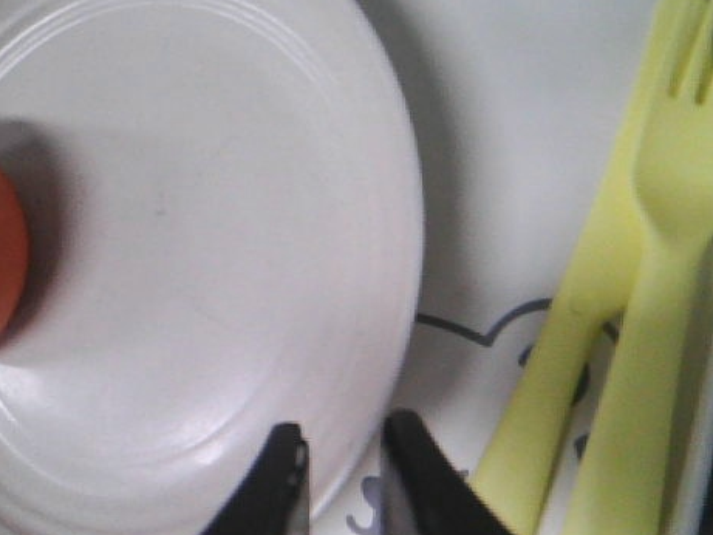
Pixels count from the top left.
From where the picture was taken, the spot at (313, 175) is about 0.209 m away.
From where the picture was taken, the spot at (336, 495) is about 0.191 m away.
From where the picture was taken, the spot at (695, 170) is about 0.170 m away.
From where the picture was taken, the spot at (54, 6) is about 0.243 m away.
